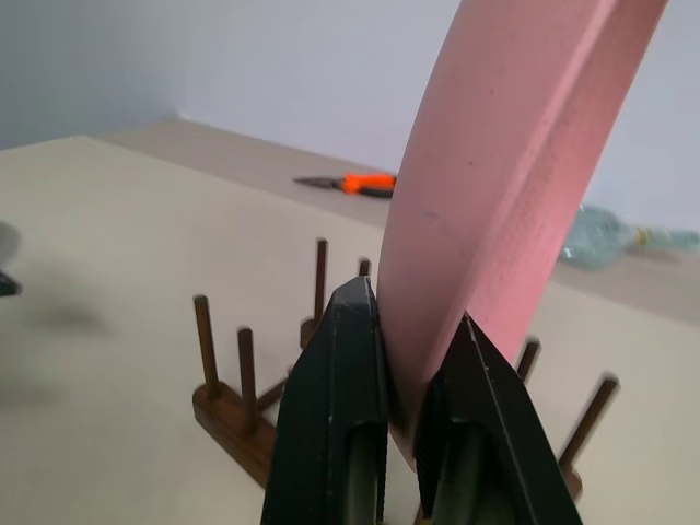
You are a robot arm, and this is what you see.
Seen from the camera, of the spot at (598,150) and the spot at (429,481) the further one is the spot at (598,150).
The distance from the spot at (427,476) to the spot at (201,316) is 20.4 cm.
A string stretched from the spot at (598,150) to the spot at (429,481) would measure 16.6 cm.
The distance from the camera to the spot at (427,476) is 6.5 cm.
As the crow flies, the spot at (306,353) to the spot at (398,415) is 1.8 cm.
